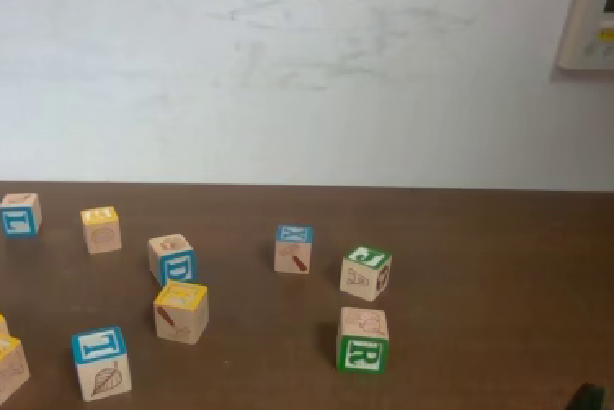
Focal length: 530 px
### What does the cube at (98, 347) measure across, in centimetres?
~2.8 cm

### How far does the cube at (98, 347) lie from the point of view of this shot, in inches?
~12.7 in

